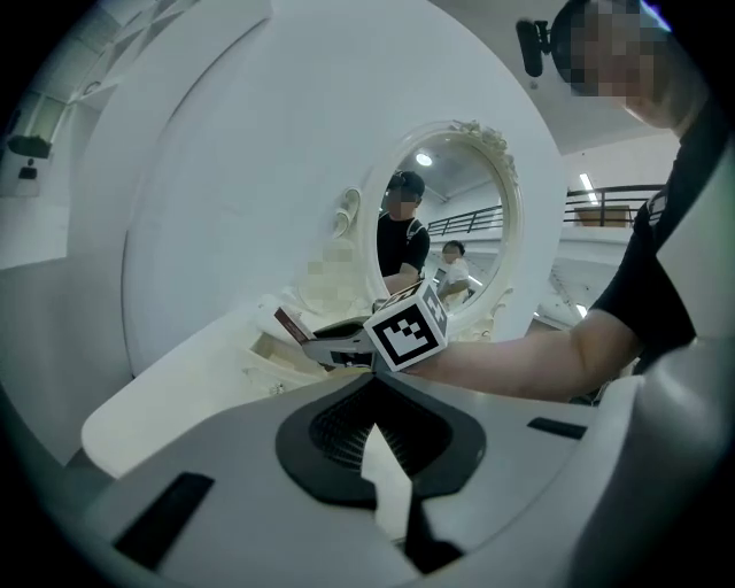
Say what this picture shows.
A person in a dark top reaches toward a cream vanity with an ornate mirror, holding a device with a black and white marker cube on it.
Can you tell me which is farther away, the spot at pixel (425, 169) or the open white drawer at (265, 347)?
spot at pixel (425, 169)
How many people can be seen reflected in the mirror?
Two people
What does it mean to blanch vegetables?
Boil them briefly, then cool them in ice water
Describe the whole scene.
A fisheye view shows a cream dressing table with an ornate oval mirror against a white wall. A person in a black short-sleeved top reaches in from the right, next to a cube printed with black and white markers. Part of a grey and black gripper fills the bottom of the view, and a railing is visible in the background.
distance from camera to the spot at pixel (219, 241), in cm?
37.6
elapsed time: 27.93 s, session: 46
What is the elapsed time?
27.93 s
